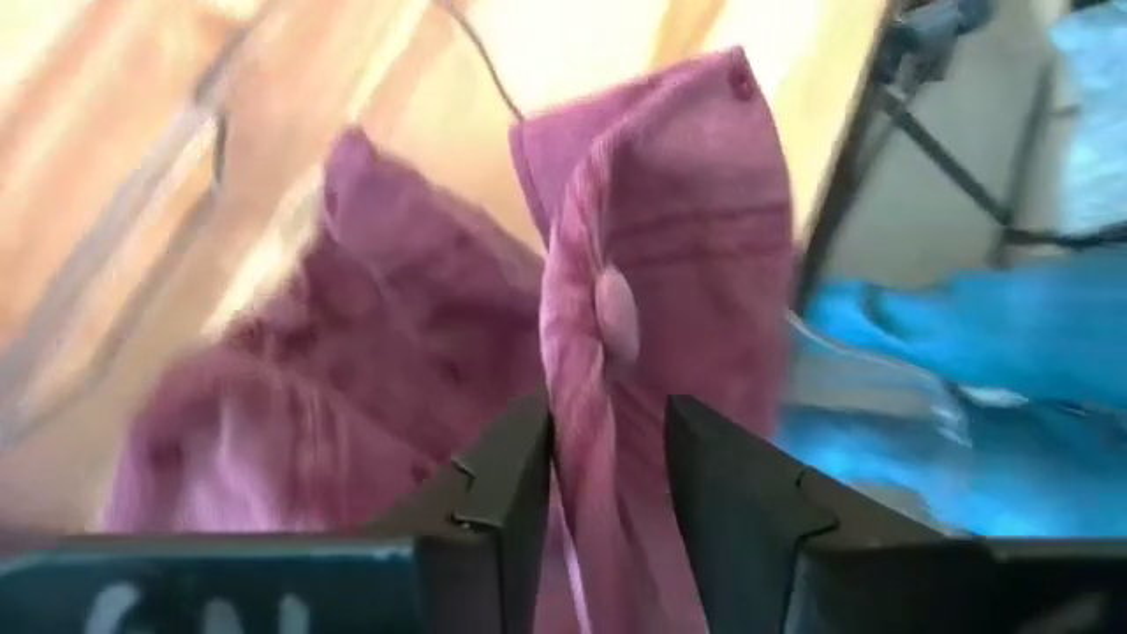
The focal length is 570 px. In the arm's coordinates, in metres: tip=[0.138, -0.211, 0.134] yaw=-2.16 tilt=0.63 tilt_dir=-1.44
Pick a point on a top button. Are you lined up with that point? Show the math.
Top button: pixel (615, 309)
Where the gripper would land if it went straight down: (453, 389)
Offset right in the image ≈ -0.004 m
Offset up in the image ≈ 0.021 m
Image right, in the arm's axes = (cos(yaw), sin(yaw)) = (cos(-2.16), sin(-2.16)) = (-0.556, -0.831)
Image up, in the arm's axes = (-sin(yaw), cos(yaw)) = (0.831, -0.556)
Move = offset right * image right + offset up * image up = -0.004 * (-0.556, -0.831) + 0.021 * (0.831, -0.556) = (0.020, -0.008) m
Goal = tip + move = (0.138, -0.211) + (0.020, -0.008) = (0.158, -0.219) m
Distance to move = sqrt(0.020^2 + (-0.008)^2) = 0.022 m
Lined up (within 0.02 m)? 0.022 >= 0.02, so no
